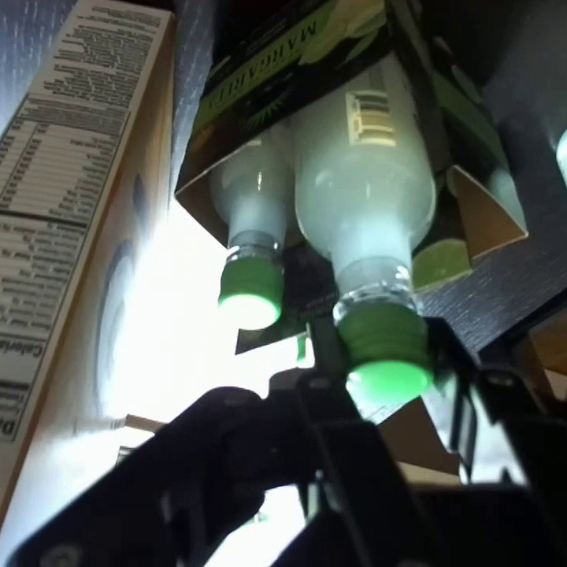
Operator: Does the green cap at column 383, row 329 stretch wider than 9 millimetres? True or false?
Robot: true
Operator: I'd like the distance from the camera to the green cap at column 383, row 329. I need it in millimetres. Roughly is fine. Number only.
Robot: 154
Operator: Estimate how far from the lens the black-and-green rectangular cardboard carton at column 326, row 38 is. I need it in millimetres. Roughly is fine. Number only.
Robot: 251
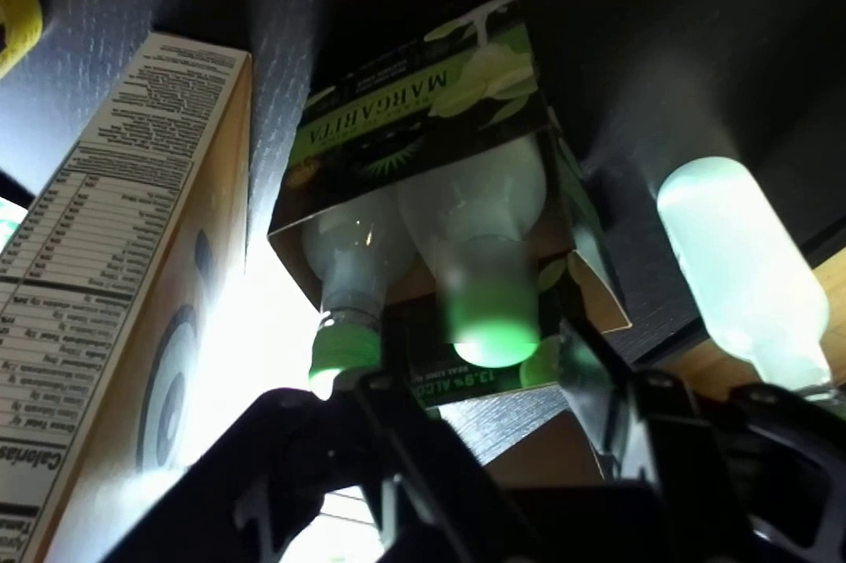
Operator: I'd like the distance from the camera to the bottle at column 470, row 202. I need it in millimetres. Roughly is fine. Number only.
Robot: 194
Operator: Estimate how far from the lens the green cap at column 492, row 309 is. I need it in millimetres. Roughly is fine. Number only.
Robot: 166
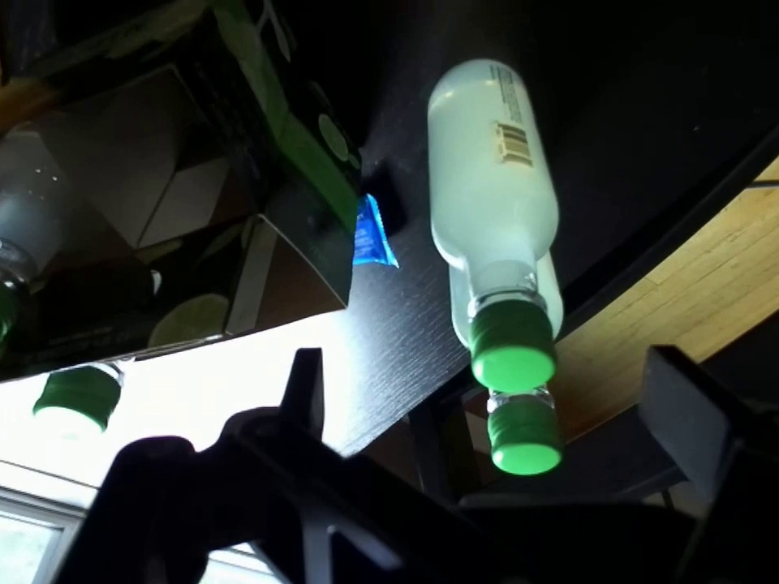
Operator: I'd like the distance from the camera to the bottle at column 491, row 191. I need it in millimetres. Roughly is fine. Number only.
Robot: 220
